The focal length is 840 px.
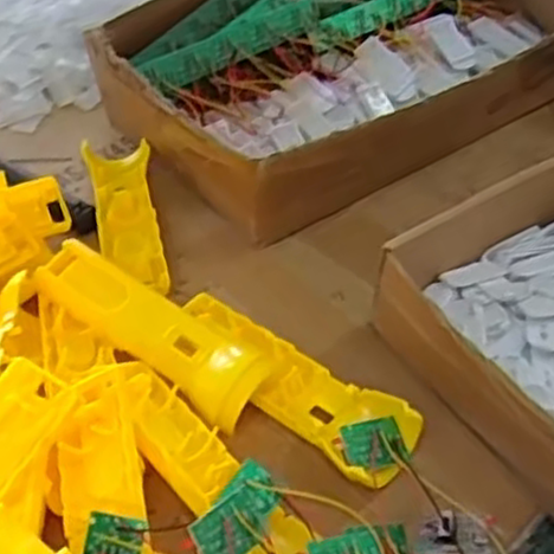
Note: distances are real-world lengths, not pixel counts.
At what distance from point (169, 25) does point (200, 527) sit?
44.6 centimetres

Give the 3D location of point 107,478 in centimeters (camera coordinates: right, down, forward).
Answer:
(-8.4, 10.0, 41.4)

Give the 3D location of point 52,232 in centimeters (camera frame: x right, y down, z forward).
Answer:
(-15.5, -3.1, 57.0)

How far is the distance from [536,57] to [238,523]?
1.376 feet

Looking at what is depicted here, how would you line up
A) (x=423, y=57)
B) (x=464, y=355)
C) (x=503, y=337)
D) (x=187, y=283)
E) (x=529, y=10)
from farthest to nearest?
(x=529, y=10), (x=423, y=57), (x=187, y=283), (x=503, y=337), (x=464, y=355)

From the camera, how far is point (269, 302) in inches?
22.27

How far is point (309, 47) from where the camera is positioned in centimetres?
68.5

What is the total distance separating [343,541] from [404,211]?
0.287 metres

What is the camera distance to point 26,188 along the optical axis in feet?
1.898

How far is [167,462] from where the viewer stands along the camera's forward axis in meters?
0.424

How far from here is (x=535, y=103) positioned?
0.683 metres

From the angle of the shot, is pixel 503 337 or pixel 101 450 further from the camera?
pixel 503 337

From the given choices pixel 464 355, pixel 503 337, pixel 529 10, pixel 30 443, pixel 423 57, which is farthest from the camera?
pixel 529 10

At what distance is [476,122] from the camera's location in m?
0.650

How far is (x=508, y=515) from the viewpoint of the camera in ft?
1.523

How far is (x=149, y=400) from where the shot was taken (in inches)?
18.52

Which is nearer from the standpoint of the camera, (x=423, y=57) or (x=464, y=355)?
(x=464, y=355)

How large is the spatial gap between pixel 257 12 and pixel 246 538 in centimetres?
46.6

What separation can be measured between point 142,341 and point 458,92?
29.2cm

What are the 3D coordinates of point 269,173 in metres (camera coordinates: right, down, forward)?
(-0.005, -0.067, 0.541)

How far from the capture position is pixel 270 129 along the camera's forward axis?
0.625 m

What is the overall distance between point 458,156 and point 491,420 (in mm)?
274

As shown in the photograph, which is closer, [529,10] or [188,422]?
[188,422]
